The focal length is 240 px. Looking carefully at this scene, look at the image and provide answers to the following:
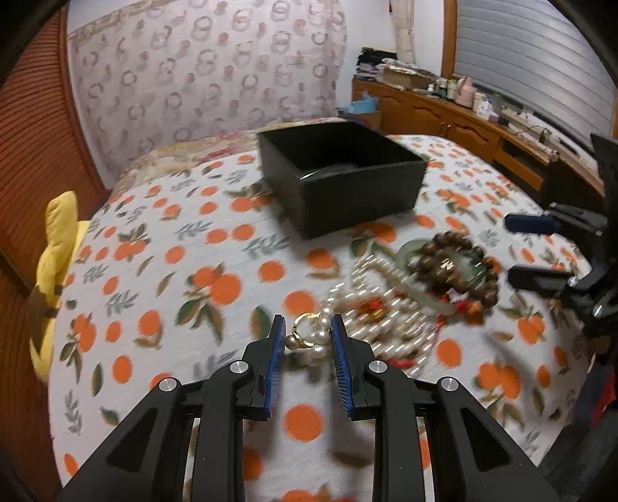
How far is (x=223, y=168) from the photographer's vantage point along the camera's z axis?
11.54 inches

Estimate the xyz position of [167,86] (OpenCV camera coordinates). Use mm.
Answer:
(-1098, -1379, 1217)

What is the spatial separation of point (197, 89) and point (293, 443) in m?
2.127

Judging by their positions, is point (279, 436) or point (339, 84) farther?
point (339, 84)

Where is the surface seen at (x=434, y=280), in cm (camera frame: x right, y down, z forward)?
(8.8, 1.2, 15.0)

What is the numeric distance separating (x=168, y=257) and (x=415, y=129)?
180.2 cm

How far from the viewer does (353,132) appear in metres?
0.262

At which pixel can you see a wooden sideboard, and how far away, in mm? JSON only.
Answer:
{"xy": [483, 128], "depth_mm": 921}

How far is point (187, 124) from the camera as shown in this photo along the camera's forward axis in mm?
1531

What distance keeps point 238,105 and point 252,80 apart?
0.250 m

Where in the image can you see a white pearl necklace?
(315,336)

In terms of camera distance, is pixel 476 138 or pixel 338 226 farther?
pixel 476 138

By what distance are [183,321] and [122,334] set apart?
0.189 ft

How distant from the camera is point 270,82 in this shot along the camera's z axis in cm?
155.8

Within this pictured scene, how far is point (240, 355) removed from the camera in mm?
131

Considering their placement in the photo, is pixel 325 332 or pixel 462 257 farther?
pixel 462 257

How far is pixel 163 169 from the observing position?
0.907 m

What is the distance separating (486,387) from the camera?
108mm

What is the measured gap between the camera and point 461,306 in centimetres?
13.7
